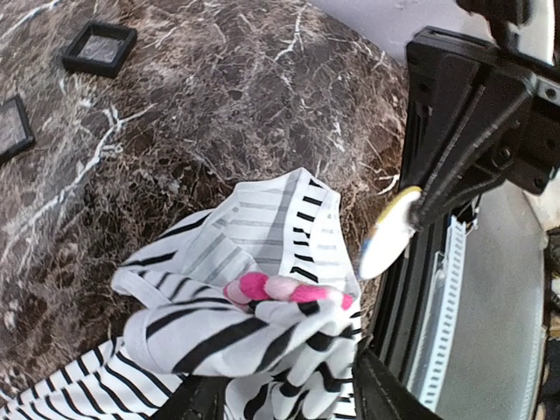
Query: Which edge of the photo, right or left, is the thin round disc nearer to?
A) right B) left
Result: A
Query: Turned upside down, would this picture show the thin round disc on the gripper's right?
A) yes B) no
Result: B
